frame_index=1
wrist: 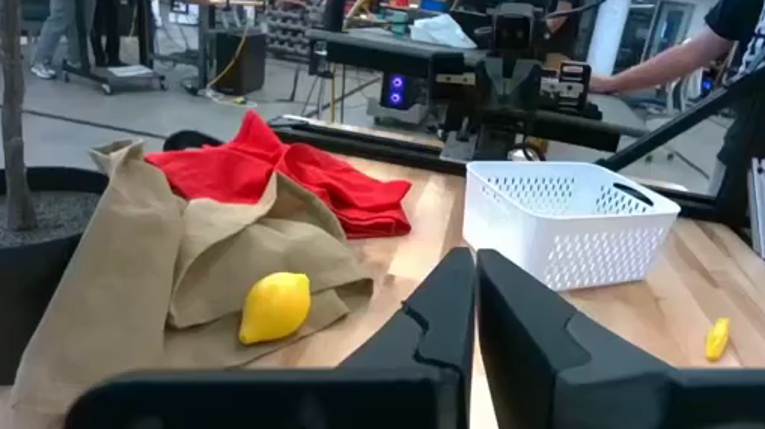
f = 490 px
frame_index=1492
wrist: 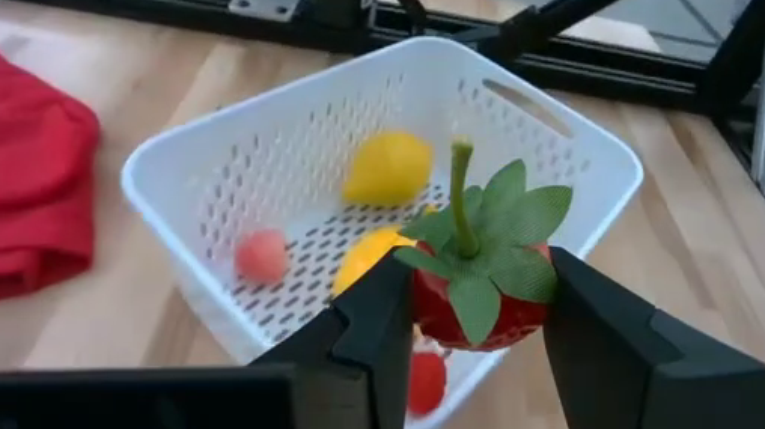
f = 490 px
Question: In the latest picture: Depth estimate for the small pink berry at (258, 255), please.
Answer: I'd estimate 239 millimetres.

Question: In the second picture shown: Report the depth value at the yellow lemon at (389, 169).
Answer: Somewhere near 274 millimetres.

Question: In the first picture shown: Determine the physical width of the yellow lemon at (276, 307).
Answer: I'd estimate 44 millimetres.

